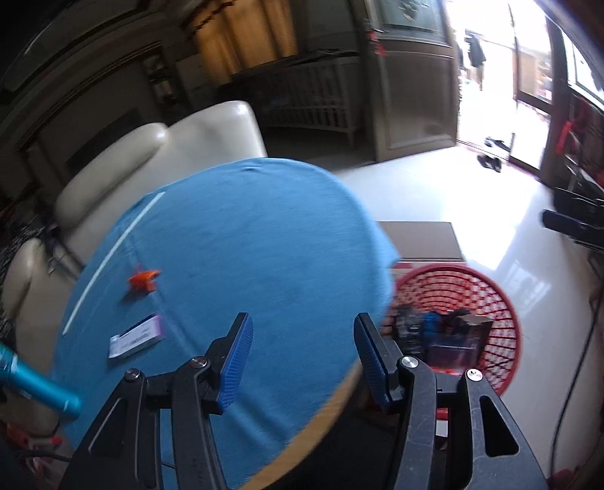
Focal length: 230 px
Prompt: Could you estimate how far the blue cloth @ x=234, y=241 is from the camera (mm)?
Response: roughly 399 millimetres

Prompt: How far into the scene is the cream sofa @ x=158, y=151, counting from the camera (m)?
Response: roughly 0.641 metres

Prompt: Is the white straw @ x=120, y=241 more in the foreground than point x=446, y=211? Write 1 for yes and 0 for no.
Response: 1

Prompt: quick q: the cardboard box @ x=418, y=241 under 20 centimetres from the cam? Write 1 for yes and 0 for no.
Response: 0

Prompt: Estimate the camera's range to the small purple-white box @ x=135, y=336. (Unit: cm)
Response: roughly 28.7 centimetres

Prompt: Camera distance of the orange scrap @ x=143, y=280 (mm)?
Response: roughly 358 millimetres

